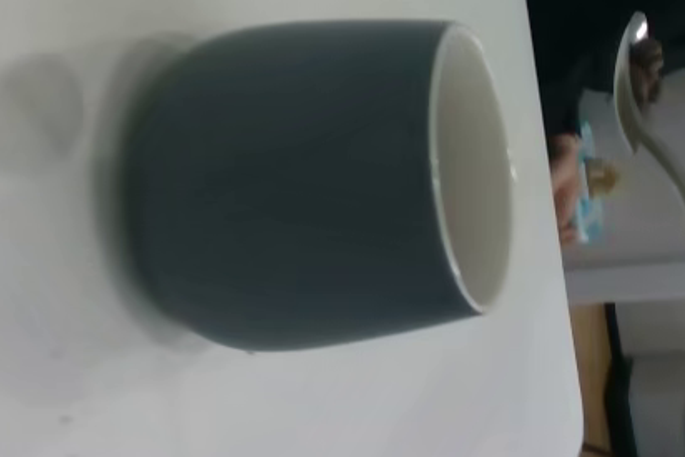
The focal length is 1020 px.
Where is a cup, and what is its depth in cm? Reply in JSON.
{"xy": [303, 181], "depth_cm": 24.1}
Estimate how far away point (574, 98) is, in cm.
121.3
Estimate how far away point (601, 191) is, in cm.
159.9
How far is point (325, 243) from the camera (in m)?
0.241
